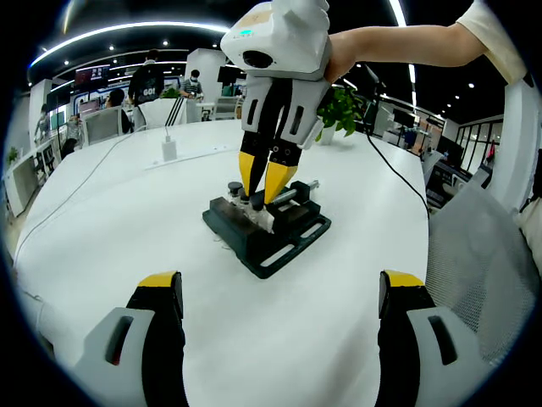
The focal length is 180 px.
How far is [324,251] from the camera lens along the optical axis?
22.6 cm

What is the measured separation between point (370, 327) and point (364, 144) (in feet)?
3.828

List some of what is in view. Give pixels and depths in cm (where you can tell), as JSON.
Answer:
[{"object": "vise", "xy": [279, 242], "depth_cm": 22.2}, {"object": "pale glass vial", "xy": [264, 217]}]

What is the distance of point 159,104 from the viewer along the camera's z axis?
81.0 centimetres

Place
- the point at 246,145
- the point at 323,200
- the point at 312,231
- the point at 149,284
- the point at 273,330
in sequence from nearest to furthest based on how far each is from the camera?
the point at 149,284, the point at 273,330, the point at 246,145, the point at 312,231, the point at 323,200

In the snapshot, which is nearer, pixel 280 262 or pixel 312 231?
pixel 280 262

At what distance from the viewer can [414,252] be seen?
0.235 m

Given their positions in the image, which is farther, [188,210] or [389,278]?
[188,210]

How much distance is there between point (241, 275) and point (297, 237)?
0.091 meters

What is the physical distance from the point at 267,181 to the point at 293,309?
12.9cm

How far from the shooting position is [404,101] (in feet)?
13.106

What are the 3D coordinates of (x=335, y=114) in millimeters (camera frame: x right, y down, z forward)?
(249, -352, 678)

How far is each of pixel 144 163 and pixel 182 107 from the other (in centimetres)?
78.5

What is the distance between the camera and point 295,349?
113 mm

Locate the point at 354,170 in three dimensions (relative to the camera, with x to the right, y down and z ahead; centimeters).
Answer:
(25.0, -8.7, 54.0)

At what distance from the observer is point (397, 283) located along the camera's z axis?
7.9cm

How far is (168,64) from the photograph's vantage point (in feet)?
11.615

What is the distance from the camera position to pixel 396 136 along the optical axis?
380.7cm
